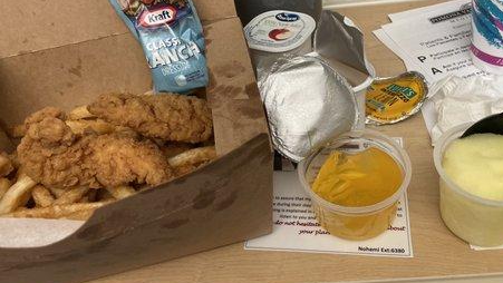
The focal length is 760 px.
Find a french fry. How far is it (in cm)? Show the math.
Position in the image: (59, 211)
Endpoints: (2, 215), (112, 201)
Span in pixels = sqrt((112 - 2)^2 + (215 - 201)^2) = 111 px
Real span ≈ 6.5 cm
Distance from the camera = focal length * real span / span in pixels = 760 * 6.5 / 111 = 44.5 cm
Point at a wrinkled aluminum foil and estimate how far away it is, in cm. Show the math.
Position in the image: (306, 105)
Endpoints: (305, 56), (308, 153)
Span in pixels = sqrt((308 - 305)^2 + (153 - 56)^2) = 97 px
Real span ≈ 6.3 cm
Distance from the camera = focal length * real span / span in pixels = 760 * 6.3 / 97 = 49.4 cm
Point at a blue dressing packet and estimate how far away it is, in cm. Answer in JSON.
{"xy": [161, 21], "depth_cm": 51.3}
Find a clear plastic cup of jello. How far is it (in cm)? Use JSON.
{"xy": [491, 183], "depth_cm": 44.3}
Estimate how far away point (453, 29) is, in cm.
64.7
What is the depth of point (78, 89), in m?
0.54
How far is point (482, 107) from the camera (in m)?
0.53
